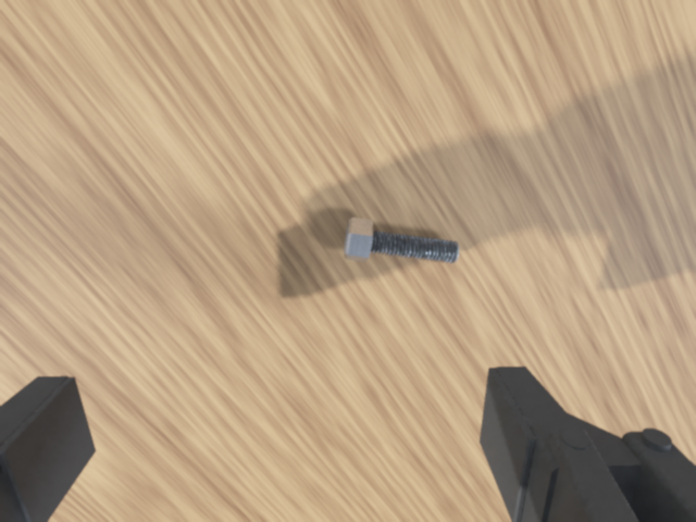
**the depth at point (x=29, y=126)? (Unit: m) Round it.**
Approximately 0.13 m.

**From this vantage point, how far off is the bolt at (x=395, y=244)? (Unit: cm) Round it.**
Approximately 14 cm.

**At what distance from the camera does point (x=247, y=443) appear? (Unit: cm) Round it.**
Approximately 17 cm.

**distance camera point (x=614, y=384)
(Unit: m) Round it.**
Approximately 0.17 m.

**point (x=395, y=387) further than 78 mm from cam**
Yes.

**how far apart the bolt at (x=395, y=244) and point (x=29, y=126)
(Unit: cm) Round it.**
Approximately 12 cm.

